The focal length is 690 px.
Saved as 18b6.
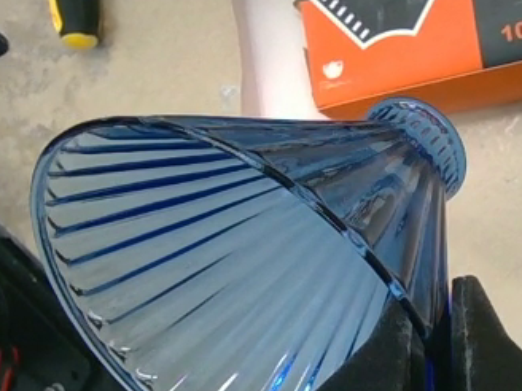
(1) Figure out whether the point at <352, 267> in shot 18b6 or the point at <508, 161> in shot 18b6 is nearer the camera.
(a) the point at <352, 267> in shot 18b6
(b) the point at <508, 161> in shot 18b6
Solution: a
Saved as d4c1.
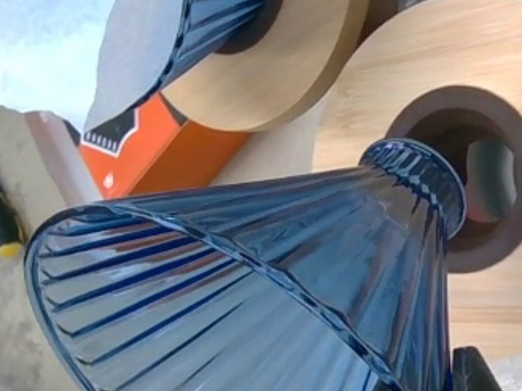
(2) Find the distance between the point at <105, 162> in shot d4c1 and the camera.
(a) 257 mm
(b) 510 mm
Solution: b
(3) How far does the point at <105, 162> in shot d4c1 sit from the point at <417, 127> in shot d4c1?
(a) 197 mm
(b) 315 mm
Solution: b
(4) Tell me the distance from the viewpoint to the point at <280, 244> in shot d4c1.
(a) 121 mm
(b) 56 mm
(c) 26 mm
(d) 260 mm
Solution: a
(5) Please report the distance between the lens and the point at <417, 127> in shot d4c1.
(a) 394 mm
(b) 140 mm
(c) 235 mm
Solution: c
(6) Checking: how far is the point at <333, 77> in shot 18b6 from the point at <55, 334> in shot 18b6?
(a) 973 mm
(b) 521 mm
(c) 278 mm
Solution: c
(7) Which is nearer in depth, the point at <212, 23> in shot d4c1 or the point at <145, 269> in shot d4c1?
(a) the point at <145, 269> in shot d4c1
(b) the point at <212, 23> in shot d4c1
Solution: a
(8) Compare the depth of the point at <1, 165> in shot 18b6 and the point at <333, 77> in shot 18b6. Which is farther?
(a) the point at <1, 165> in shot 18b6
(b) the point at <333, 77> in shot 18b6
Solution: a
